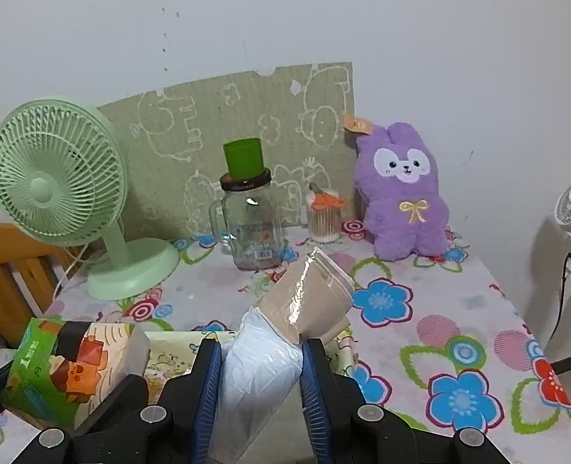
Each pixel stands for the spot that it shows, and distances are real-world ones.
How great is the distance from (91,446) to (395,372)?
0.304 metres

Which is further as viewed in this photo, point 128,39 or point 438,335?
point 128,39

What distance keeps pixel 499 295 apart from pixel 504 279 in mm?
394

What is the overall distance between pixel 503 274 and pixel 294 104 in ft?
1.979

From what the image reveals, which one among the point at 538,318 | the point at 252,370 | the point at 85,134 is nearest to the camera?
the point at 252,370

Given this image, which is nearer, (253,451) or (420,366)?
(253,451)

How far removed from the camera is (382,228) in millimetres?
478

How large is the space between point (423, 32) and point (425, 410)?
1.810ft

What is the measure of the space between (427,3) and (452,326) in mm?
508

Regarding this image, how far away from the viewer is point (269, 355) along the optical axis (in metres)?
0.112

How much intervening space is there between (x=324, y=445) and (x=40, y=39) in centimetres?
72.7

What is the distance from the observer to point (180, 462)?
0.199 feet

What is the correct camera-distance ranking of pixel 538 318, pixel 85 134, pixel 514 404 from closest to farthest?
1. pixel 514 404
2. pixel 85 134
3. pixel 538 318

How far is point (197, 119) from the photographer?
0.539 metres

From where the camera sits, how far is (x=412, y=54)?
48.6cm

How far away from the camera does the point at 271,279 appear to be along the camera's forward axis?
1.571 ft

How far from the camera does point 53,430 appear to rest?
0.059m

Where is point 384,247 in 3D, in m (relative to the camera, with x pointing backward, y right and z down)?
(-0.476, 0.144, 0.020)

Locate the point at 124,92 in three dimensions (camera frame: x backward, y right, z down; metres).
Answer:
(-0.508, -0.273, -0.251)

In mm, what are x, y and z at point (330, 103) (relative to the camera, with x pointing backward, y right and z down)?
(-530, 76, -213)

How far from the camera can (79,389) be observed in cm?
11.0

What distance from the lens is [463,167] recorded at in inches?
22.58

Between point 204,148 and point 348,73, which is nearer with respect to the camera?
point 348,73
